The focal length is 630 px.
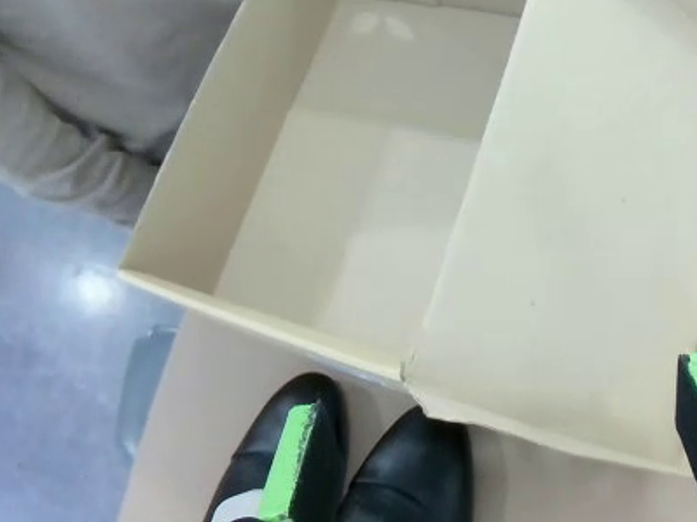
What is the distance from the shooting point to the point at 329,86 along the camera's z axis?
1.791 feet

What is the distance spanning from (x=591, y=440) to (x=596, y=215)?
0.138 metres

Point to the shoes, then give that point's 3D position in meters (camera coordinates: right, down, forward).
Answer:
(364, 493), at (0.009, 0.154, 0.401)

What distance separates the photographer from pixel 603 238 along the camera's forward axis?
368mm

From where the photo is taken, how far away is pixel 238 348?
0.506m

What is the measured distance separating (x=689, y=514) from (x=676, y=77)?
30.9 centimetres

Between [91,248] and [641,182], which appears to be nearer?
[641,182]

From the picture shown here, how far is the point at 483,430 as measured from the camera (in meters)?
0.428

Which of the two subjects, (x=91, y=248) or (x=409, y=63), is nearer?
(x=409, y=63)

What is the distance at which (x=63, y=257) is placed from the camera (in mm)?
1791

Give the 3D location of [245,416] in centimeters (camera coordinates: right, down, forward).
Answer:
(-8.2, 12.2, 48.7)

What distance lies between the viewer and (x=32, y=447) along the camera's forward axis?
165.4cm

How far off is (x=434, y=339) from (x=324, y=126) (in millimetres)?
260

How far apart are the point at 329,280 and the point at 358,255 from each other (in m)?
0.030

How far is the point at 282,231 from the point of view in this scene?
518mm

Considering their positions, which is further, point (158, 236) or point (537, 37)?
point (158, 236)

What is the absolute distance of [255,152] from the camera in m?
0.524

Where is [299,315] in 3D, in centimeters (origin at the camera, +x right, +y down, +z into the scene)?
(-3.8, 4.2, 49.2)
